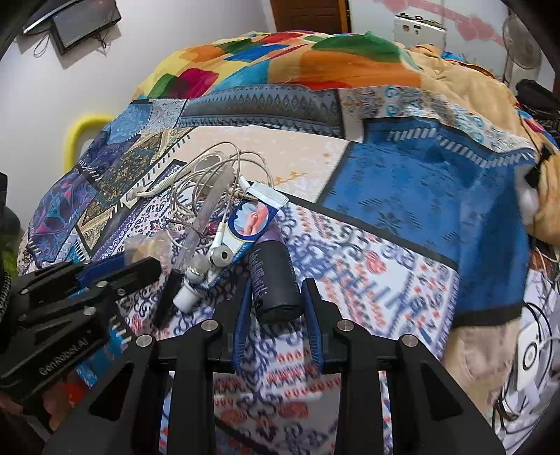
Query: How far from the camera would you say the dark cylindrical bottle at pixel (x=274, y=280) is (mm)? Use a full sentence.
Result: From the lens, the dark cylindrical bottle at pixel (x=274, y=280) is about 106mm away.
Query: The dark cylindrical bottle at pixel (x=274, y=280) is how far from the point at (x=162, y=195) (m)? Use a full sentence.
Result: Taking depth into account, the point at (x=162, y=195) and the dark cylindrical bottle at pixel (x=274, y=280) are 0.177m apart.
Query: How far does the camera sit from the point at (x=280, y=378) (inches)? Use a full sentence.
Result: Along the camera's viewing axis, the point at (x=280, y=378) is 4.2in out.
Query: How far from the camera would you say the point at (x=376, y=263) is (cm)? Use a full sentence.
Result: Looking through the camera, the point at (x=376, y=263) is about 13.3cm away.
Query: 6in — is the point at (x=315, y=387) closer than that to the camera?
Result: Yes.
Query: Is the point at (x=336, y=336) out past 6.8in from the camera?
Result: No.
